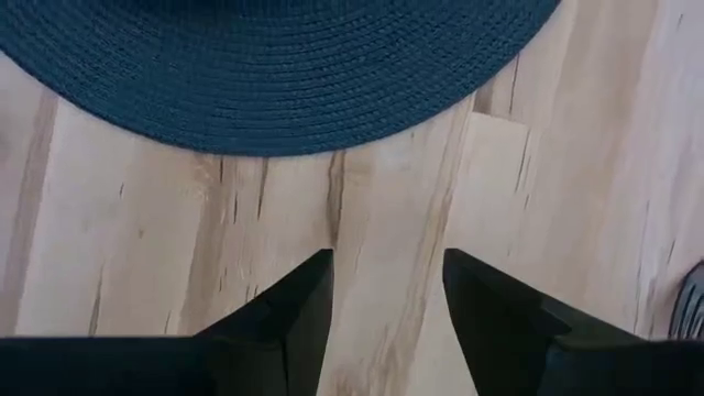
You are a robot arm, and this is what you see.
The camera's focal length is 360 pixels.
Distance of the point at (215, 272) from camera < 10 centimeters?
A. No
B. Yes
A
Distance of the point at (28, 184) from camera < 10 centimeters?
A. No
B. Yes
A
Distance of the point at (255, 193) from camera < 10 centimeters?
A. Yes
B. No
B
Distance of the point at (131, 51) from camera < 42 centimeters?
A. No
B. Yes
B
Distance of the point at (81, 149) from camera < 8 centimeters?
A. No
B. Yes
A
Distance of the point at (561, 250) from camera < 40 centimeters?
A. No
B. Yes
B
